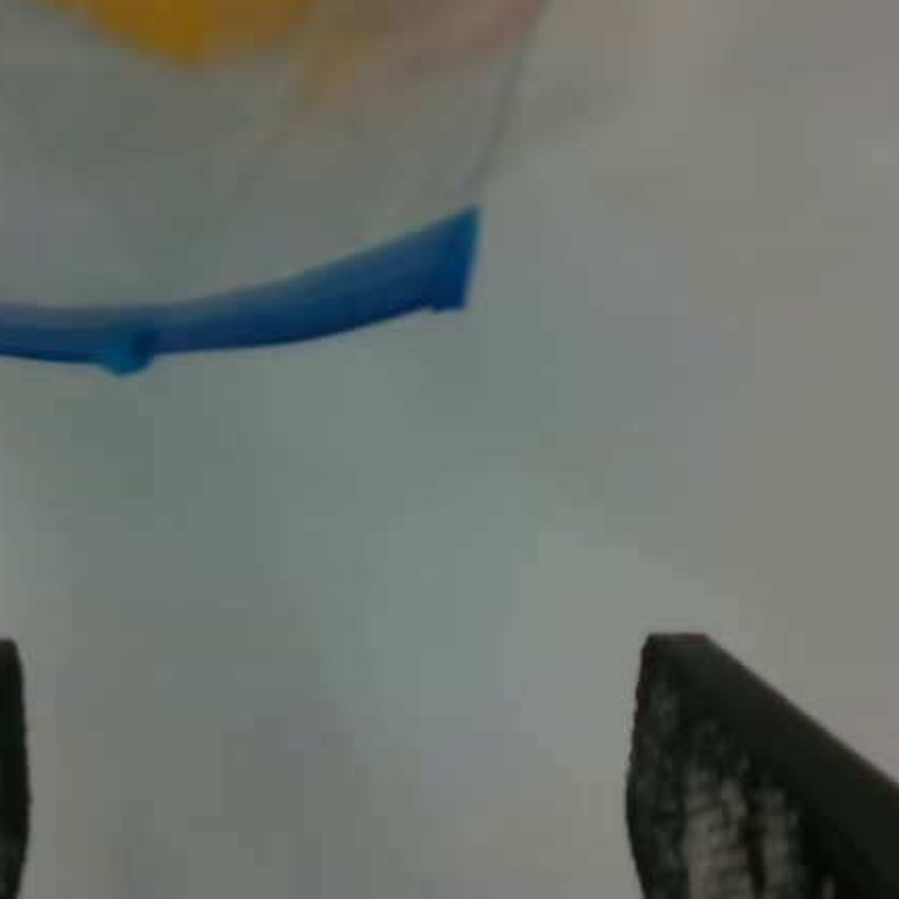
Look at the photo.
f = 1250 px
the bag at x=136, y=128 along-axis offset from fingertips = 10 inches
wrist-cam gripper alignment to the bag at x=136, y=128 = Left by 2 inches, up by 0 inches
